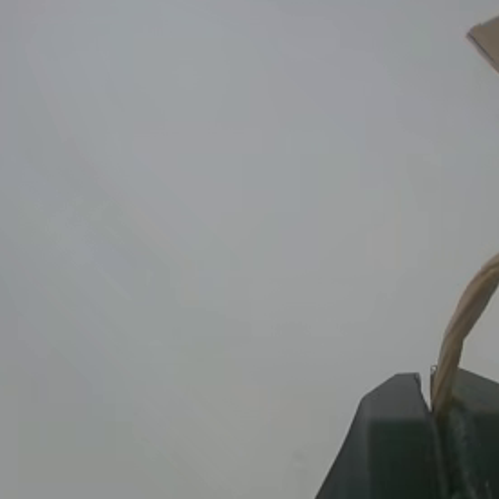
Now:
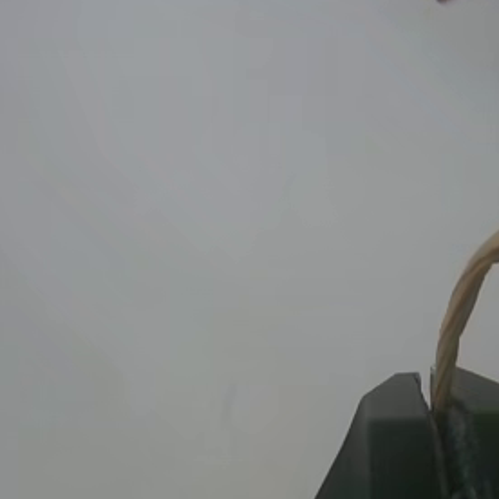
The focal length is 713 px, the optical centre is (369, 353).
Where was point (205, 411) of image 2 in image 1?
[288, 488]
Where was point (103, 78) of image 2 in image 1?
[189, 170]
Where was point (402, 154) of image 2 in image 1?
[473, 228]
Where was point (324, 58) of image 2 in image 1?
[395, 140]
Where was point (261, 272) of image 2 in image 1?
[339, 349]
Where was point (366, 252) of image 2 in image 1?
[441, 326]
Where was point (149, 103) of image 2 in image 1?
[231, 192]
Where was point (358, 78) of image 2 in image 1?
[429, 157]
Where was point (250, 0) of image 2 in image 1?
[324, 90]
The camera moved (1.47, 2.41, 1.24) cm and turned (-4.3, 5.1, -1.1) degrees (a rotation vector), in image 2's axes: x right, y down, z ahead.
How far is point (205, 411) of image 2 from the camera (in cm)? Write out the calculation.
In image 1: (288, 488)
Lens distortion: small
Without the rotation = (288, 488) rotated by (4.3, -5.1, 1.1) degrees = (222, 433)
Shift in y = 433 − 411 = 22 px
Pixels from centre = 433 − 353 = 80 px
Depth = (focal length × move down − pixels from centre × move ahead) ÷ shift = (713 × 2.41 − 80 × 1.24) ÷ 22 = (1718.33 − 99.2) ÷ 22 = 1619.13 ÷ 22 = 73.6 cm
